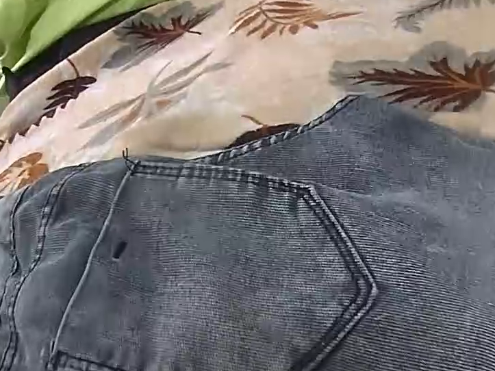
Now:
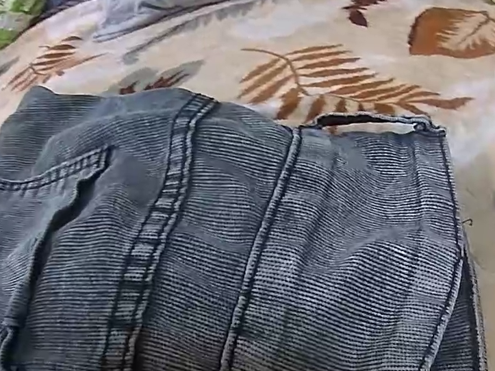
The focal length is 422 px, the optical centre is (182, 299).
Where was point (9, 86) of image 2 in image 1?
[241, 31]
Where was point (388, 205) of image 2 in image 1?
out of view
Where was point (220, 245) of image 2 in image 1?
out of view
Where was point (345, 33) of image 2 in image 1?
out of view
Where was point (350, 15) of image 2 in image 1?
out of view
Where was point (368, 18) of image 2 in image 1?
out of view
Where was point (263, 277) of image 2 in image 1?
out of view
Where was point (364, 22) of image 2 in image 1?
out of view
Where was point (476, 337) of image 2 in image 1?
out of view
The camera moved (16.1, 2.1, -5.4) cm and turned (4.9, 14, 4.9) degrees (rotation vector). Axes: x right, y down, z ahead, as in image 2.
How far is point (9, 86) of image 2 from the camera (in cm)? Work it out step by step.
Same point in image 1: (241, 31)
Lens distortion: too large to triangulate
Depth by eye ≈ 45.2 cm
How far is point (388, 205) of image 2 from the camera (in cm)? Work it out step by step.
Same point in image 1: out of view, so can't triangulate
Depth by eye ≈ 12.9 cm
